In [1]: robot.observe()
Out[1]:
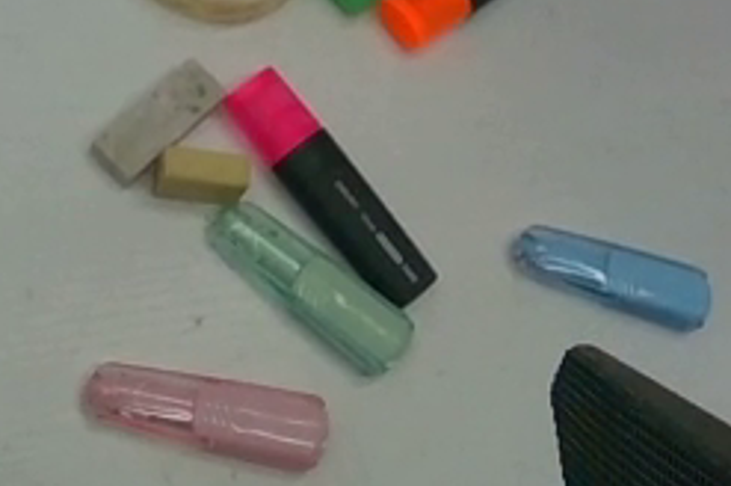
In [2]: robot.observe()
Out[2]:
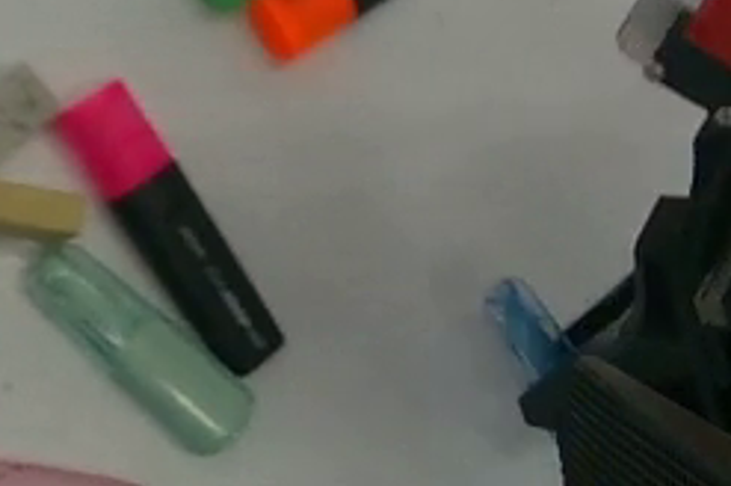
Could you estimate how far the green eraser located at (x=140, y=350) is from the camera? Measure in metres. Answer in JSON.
{"result_m": 0.363}
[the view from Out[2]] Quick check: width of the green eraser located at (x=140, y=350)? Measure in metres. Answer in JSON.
{"result_m": 0.028}
